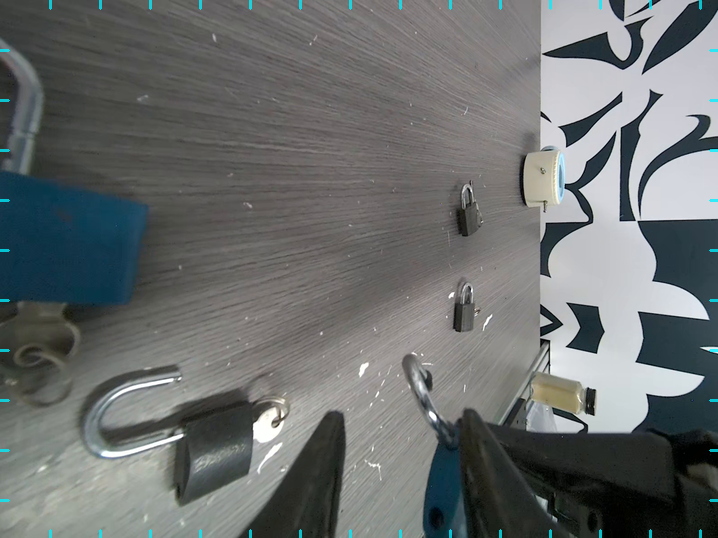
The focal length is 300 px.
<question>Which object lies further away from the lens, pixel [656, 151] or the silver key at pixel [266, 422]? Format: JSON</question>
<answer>{"value": "pixel [656, 151]"}</answer>
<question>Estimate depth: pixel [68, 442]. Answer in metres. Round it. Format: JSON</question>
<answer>{"value_m": 0.12}</answer>
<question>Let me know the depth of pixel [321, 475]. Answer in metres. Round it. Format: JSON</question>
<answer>{"value_m": 0.07}</answer>
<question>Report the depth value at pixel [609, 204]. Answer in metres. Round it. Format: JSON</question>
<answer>{"value_m": 0.52}</answer>
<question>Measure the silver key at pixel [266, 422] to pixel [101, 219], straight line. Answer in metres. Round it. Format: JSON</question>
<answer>{"value_m": 0.11}</answer>
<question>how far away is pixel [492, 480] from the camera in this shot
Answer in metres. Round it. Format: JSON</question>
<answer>{"value_m": 0.07}</answer>
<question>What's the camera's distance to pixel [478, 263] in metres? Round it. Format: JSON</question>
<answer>{"value_m": 0.36}</answer>
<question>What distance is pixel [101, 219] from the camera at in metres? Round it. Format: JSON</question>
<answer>{"value_m": 0.11}</answer>
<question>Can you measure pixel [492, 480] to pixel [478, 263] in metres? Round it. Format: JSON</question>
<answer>{"value_m": 0.32}</answer>
